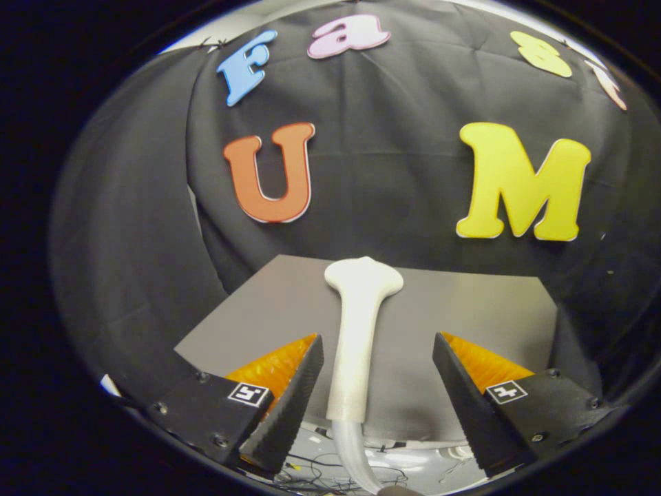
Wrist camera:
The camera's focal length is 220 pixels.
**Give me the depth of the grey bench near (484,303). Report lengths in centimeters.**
Roughly 22.4 centimeters from the viewpoint.

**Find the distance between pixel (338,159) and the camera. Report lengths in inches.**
Pixel (338,159) sits about 17.5 inches away.

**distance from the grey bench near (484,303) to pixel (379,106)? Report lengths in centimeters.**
I get 45.8 centimeters.

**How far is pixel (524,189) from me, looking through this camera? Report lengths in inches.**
Its depth is about 12.3 inches.

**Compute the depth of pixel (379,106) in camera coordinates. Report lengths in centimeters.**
About 36.2 centimeters.

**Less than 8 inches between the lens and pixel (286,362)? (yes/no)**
Yes.

